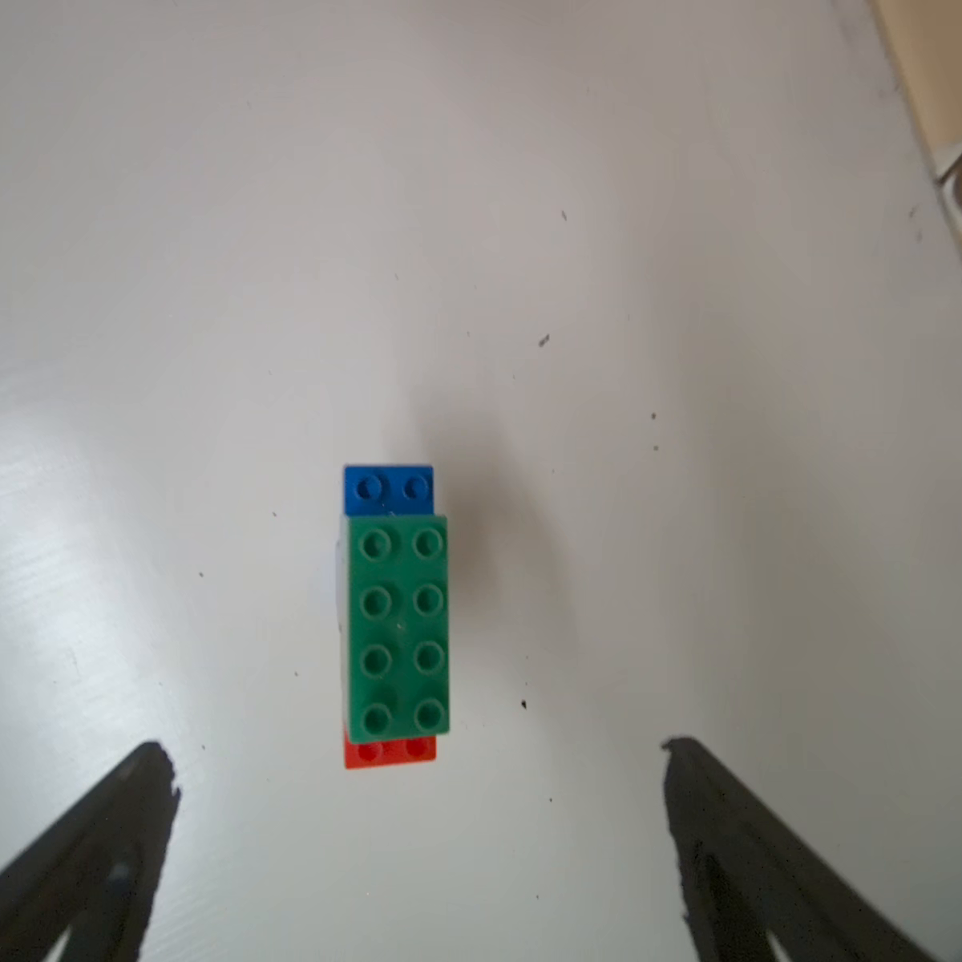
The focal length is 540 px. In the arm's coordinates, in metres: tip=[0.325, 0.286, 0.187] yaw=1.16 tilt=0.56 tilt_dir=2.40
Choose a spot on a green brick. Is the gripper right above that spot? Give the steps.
Green brick: at (398, 627)
Spot straight below the gripper: (366, 686)
Gap right in the image ≈ 0.009 m
Gap up in the image ≈ 0.015 m
Image right, in the arm's axes = (cos(yaw), sin(yaw)) = (cos(1.16), sin(1.16)) = (0.399, 0.917)
Image up, in the arm's axes = (-sin(yaw), cos(yaw)) = (-0.917, 0.399)
Move = gap right × image right + gap up × image up = 0.009 × (0.399, 0.917) + 0.015 × (-0.917, 0.399) = (-0.010, 0.014) m
New position = tip + move = (0.325, 0.286) + (-0.010, 0.014) = (0.315, 0.300) m
Distance to move = √((-0.010)² + 0.014²) = 0.017 m
Lined up (within 0.02 m)? 0.017 < 0.02, so yes
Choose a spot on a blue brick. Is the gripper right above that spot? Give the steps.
Blue brick: at (386, 487)
Spot straight below the gripper: (366, 686)
Gap right in the image ≈ 0.008 m
Gap up in the image ≈ 0.052 m
Image right, in the arm's axes = (cos(yaw), sin(yaw)) = (cos(1.16), sin(1.16)) = (0.399, 0.917)
Image up, in the arm's axes = (-sin(yaw), cos(yaw)) = (-0.917, 0.399)
Move = gap right × image right + gap up × image up = 0.008 × (0.399, 0.917) + 0.052 × (-0.917, 0.399) = (-0.044, 0.028) m
New position = tip + move = (0.325, 0.286) + (-0.044, 0.028) = (0.281, 0.314) m
Distance to move = √((-0.044)² + 0.028²) = 0.052 m
Lined up (within 0.02 m)? 0.052 ≥ 0.02, so no
